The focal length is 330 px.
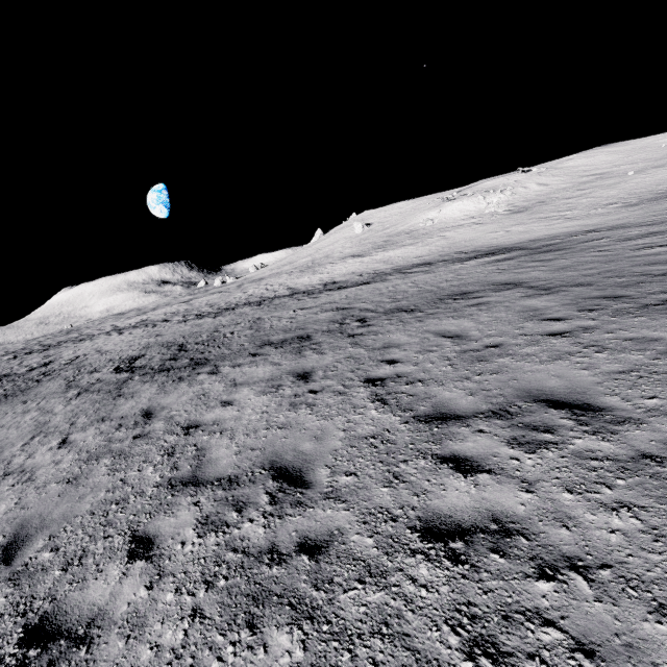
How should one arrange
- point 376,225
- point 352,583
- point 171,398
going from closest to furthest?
point 352,583 → point 171,398 → point 376,225

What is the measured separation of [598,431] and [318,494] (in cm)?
354

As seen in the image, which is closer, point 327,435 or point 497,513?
point 497,513

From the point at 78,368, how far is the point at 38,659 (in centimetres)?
2026

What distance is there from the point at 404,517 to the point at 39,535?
5366 millimetres

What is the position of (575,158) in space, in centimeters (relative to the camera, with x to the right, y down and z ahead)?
(3946, -2843, 5431)

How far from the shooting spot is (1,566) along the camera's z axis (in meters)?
4.45

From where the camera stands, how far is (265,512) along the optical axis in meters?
4.18

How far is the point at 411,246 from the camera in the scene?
3909 cm

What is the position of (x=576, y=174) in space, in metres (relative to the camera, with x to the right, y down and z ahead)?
(33.20, -21.68, 45.50)

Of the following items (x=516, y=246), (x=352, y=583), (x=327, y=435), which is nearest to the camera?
(x=352, y=583)

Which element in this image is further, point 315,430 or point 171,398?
point 171,398

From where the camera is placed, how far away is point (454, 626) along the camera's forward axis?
2496 mm

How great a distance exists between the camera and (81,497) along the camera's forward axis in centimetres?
562

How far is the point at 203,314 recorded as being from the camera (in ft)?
107

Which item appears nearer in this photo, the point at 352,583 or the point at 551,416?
the point at 352,583

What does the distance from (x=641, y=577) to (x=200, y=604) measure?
3.72 m

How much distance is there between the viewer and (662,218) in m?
19.1

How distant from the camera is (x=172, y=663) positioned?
2752mm

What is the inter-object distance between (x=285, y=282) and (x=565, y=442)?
3894 cm

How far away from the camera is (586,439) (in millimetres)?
4008

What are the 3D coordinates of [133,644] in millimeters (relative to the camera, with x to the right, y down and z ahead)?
(-1786, 2784, 2984)

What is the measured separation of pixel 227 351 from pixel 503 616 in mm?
12653
